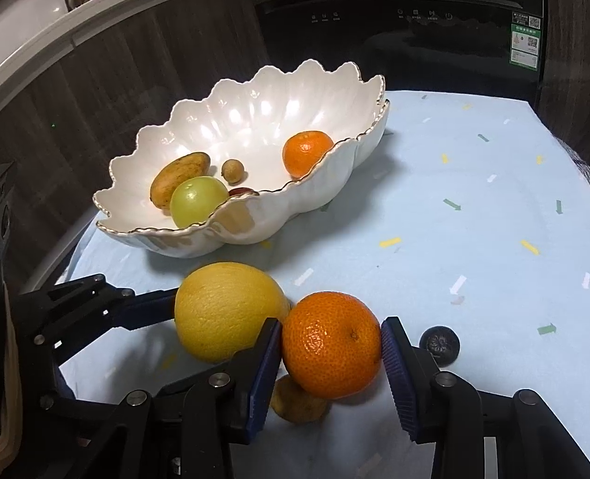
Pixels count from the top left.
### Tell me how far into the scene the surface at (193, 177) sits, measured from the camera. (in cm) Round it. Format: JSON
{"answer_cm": 26}

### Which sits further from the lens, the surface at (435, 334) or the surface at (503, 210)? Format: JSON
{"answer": "surface at (503, 210)"}

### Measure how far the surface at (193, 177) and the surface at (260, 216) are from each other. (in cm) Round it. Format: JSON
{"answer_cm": 13}

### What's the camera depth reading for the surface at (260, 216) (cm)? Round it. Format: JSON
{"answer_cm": 16}

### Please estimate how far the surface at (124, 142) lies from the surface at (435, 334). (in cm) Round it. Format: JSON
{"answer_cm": 62}

